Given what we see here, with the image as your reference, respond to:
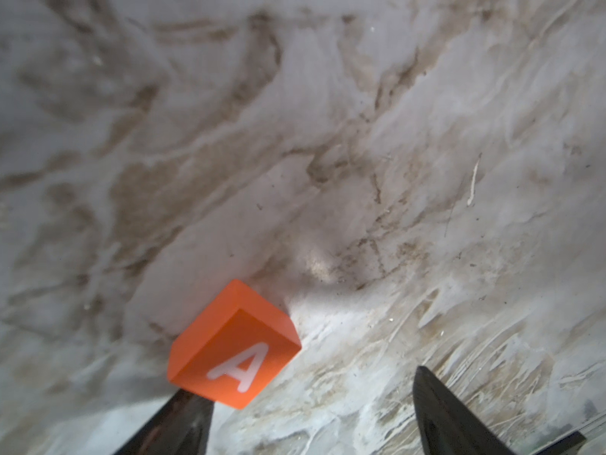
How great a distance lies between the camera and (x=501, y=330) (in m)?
0.15

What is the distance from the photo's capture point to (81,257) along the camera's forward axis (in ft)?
0.23

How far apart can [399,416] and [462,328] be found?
0.07 metres

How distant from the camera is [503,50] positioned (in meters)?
0.08

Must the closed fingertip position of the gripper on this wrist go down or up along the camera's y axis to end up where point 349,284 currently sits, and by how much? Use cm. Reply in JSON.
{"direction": "up", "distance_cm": 3.2}

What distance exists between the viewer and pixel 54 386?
0.08 m

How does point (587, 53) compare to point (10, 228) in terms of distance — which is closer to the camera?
point (10, 228)

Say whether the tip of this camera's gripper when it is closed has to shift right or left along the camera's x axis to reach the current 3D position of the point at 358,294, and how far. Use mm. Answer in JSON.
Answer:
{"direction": "right", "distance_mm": 19}

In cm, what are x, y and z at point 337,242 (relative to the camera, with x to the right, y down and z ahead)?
(1.3, 0.5, 9.1)

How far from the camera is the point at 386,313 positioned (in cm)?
11.3

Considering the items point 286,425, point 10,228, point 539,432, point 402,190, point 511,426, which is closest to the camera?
point 10,228

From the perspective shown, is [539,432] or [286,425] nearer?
[286,425]

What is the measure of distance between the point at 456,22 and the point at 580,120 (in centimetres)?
8.1

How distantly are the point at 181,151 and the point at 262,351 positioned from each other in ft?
0.20

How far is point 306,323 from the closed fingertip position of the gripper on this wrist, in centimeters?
1.9

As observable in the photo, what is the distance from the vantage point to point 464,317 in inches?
5.26

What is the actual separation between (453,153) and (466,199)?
0.02 m

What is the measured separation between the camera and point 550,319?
16.8cm

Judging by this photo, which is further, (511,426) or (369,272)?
(511,426)

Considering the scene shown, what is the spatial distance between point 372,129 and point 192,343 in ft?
0.27

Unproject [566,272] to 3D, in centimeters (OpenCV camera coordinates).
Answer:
(16.4, 2.6, 15.1)

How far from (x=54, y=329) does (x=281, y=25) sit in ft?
0.32

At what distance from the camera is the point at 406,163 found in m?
0.09

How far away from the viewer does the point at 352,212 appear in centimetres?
8.9

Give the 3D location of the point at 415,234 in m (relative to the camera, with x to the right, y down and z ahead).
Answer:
(0.046, 0.003, 0.101)

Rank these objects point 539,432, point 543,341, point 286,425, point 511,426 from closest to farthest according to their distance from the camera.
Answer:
point 286,425 → point 543,341 → point 511,426 → point 539,432

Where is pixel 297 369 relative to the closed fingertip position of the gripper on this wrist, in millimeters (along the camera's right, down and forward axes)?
(-6, 4, 15)
